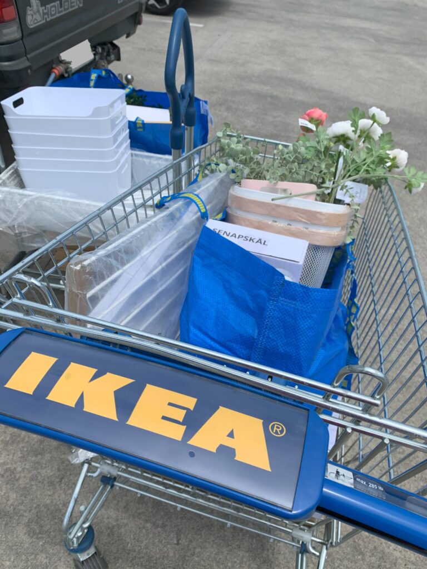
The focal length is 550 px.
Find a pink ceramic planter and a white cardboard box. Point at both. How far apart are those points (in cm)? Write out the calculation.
Pink ceramic planter: pixel (281, 187), depth ≈ 125.1 cm
White cardboard box: pixel (266, 246), depth ≈ 115.0 cm
Gap across the image ≈ 14.8 cm
Depth gap = 125.1 - 115.0 = 10.1 cm
Total distance = √(gap across the image² + depth gap²) = √(14.8² + 10.1²) = 17.9 cm
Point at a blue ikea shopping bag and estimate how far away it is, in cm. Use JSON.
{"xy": [263, 311], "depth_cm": 107.7}
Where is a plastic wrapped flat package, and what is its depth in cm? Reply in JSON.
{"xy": [145, 265], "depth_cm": 116.6}
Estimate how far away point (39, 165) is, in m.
1.656
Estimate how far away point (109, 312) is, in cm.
109.7
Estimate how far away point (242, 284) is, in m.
1.110
